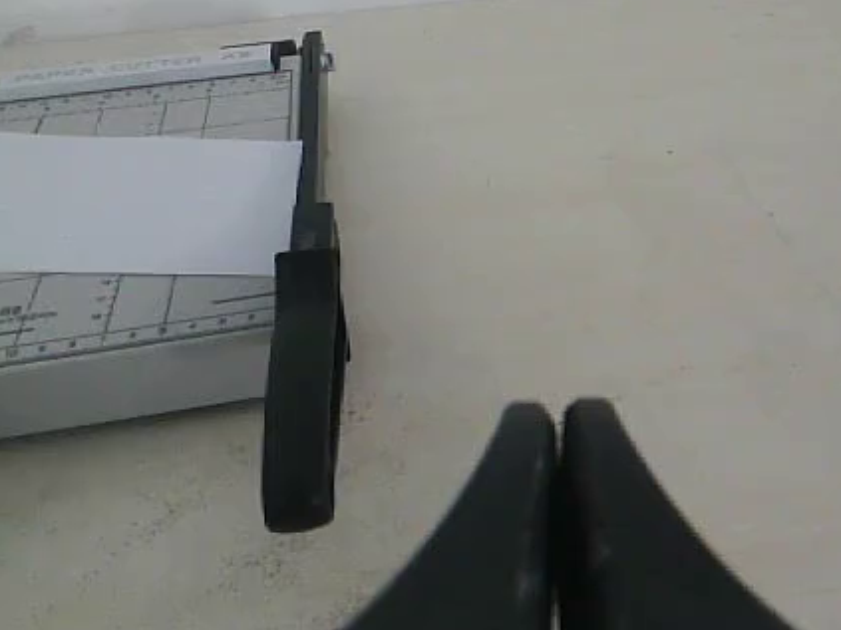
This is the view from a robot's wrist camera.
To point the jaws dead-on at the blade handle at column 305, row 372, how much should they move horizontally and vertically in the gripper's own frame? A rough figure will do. left: 0.07 metres, down: 0.07 metres
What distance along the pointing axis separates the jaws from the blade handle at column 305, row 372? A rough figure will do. around 0.14 metres
